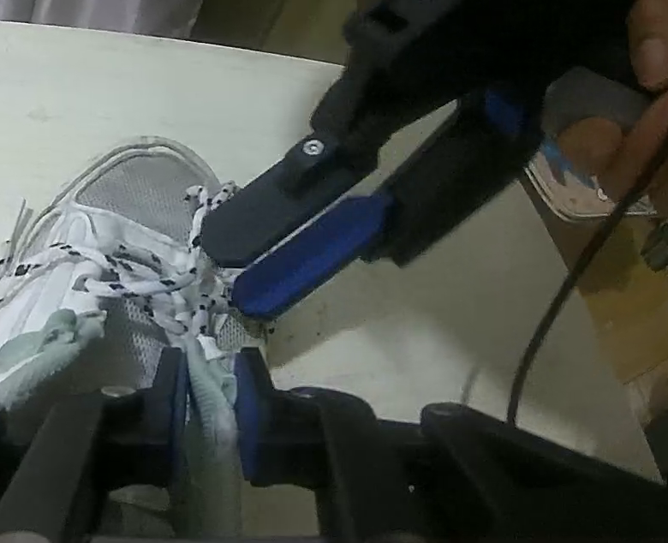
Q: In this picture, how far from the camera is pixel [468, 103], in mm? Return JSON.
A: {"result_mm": 226}
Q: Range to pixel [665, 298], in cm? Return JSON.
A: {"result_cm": 175.1}
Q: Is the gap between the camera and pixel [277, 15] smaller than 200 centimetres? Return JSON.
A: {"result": true}
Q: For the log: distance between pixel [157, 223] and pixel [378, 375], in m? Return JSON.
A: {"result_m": 0.149}
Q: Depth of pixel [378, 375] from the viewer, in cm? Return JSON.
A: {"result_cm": 30.8}
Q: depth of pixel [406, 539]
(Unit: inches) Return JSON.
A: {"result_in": 2.6}
